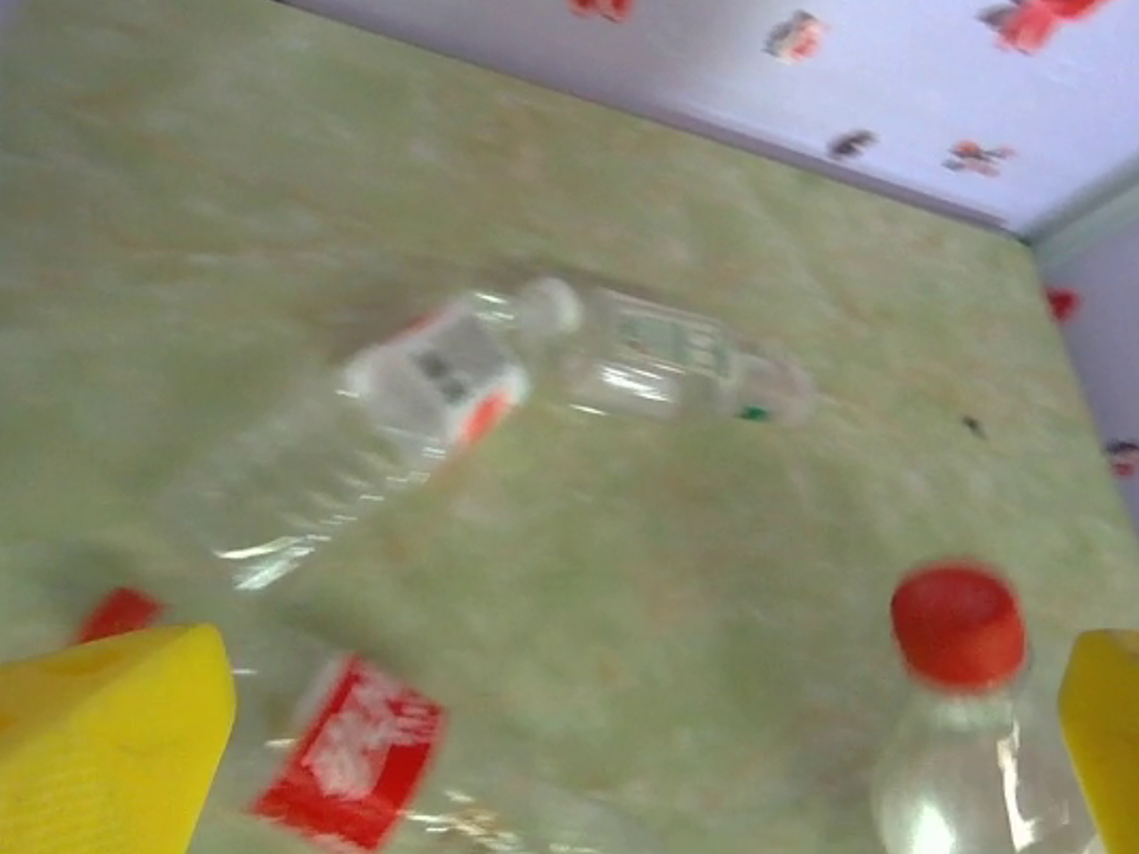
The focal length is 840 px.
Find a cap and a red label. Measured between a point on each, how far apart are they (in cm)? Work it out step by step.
Cap: at (954, 610), depth ~ 19.7 cm
Red label: at (343, 791), depth ~ 28.9 cm
Offset in the image plane ~ 20.0 cm
Depth offset = 28.9 - 19.7 = 9.2 cm
Distance = sqrt(offset in the image plane**2 + depth offset**2) = sqrt(20.0**2 + 9.2**2) = 22.0 cm
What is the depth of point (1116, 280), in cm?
85.5
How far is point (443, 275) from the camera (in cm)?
47.5
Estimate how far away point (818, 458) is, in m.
0.571
